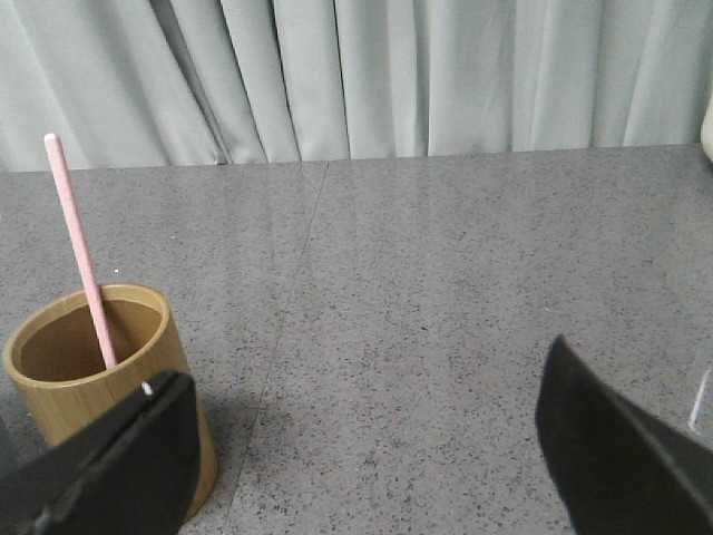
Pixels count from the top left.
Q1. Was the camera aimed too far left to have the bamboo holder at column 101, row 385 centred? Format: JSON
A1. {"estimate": "no"}

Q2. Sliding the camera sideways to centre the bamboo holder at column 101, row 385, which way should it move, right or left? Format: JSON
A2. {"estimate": "left"}

